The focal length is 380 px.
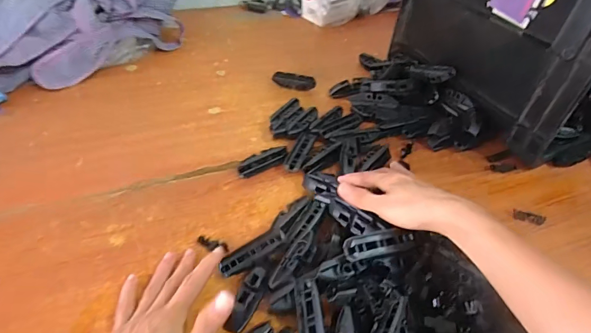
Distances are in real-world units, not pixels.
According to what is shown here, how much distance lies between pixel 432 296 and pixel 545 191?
0.885 feet

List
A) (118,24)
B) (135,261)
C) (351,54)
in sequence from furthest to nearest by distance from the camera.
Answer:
(351,54), (118,24), (135,261)

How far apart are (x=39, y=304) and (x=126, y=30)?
1.528 ft

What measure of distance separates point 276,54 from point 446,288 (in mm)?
506

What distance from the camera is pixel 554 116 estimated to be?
47.1 centimetres

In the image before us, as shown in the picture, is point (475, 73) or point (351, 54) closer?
point (475, 73)

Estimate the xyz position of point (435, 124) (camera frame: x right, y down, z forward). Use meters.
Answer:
(0.197, -0.059, 0.541)

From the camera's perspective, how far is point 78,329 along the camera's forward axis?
33.8cm

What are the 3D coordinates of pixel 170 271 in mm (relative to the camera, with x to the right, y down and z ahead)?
(-121, 102, 371)

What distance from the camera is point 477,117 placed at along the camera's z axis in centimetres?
52.6

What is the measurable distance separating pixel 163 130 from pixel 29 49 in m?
0.256

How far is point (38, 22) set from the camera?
599mm

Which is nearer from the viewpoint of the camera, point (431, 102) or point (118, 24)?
point (431, 102)

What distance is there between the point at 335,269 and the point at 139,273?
0.193 metres

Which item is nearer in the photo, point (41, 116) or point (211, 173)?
point (211, 173)

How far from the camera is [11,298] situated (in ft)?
1.155

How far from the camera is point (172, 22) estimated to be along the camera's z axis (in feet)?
2.315

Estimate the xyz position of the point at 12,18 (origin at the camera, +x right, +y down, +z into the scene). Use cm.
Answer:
(-43.9, -23.0, 59.6)

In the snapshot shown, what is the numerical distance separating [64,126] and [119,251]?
0.237 metres

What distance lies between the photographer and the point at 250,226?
43.1 cm

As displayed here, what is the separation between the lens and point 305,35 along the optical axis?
2.503 ft

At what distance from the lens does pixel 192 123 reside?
0.564m

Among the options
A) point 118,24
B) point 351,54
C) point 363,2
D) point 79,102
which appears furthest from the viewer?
point 363,2
